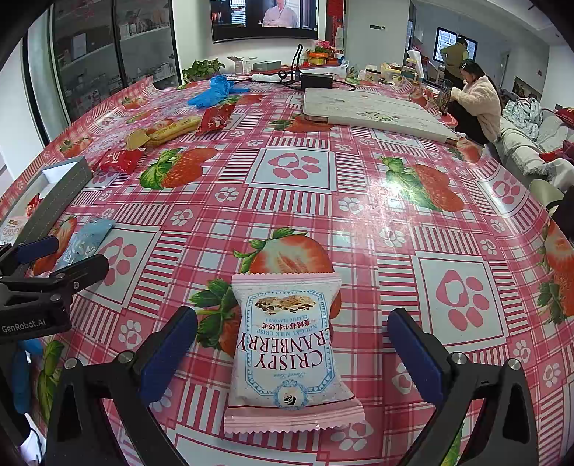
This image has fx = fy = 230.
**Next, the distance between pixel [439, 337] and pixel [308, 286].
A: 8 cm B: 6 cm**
A

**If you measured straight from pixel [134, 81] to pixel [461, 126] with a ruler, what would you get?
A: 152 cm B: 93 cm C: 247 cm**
C

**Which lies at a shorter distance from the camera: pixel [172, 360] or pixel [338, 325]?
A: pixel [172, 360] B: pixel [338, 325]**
A

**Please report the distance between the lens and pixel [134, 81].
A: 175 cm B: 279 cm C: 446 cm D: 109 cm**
D

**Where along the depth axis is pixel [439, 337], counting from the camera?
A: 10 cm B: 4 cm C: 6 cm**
A

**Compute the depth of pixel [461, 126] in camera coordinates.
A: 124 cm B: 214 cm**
A

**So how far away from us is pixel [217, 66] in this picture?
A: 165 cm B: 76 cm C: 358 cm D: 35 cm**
A

